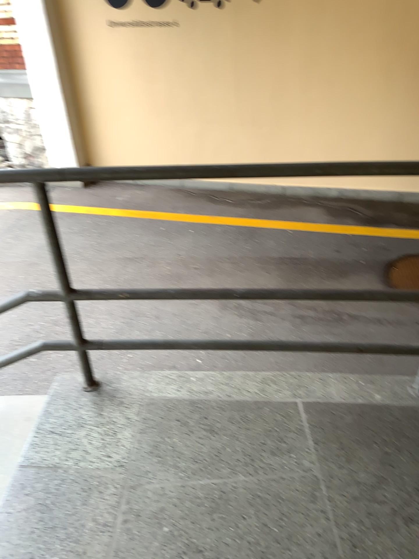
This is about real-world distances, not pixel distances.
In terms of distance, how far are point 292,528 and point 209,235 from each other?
3633 mm

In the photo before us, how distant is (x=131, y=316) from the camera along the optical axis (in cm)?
366

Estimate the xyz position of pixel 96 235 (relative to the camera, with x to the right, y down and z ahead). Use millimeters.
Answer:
(-1209, -404, 4961)

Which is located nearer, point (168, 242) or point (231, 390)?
point (231, 390)

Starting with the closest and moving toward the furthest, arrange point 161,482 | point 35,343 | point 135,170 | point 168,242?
point 135,170, point 161,482, point 35,343, point 168,242

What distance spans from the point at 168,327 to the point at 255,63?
2.91 m

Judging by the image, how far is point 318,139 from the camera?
4984 millimetres

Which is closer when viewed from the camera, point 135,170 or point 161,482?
point 135,170

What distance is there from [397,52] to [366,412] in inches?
150

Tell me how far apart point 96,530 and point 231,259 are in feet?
10.2

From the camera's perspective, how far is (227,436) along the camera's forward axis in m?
1.69

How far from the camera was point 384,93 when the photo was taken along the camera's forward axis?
4.53 m

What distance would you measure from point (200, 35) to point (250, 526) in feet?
15.3

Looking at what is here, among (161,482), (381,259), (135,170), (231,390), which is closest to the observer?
(135,170)

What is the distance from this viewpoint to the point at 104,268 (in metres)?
4.21

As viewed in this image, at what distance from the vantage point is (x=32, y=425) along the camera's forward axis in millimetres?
1827

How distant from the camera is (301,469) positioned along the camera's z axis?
1570 mm

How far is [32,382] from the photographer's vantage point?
2.94m

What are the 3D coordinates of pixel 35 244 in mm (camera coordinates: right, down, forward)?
(-1829, -304, 4863)

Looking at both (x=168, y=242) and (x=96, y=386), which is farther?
(x=168, y=242)

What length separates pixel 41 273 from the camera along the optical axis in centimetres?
424

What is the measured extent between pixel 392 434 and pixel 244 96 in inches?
161

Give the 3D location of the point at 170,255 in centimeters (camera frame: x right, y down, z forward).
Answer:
(-37, -17, 446)
